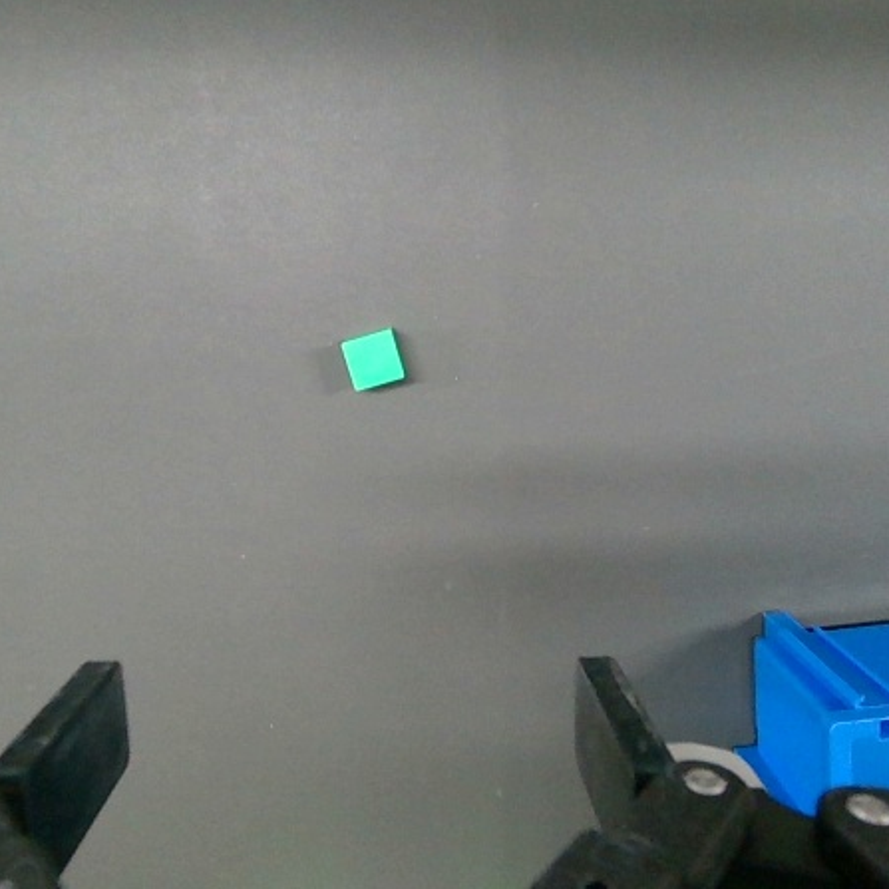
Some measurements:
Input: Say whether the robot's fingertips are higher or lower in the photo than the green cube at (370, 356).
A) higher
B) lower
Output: B)
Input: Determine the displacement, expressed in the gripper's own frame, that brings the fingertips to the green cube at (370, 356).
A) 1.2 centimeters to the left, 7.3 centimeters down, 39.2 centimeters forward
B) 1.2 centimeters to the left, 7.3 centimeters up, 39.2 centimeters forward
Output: B)
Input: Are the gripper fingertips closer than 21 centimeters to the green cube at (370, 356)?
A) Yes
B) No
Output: B)
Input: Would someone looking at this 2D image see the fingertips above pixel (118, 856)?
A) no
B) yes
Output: B)
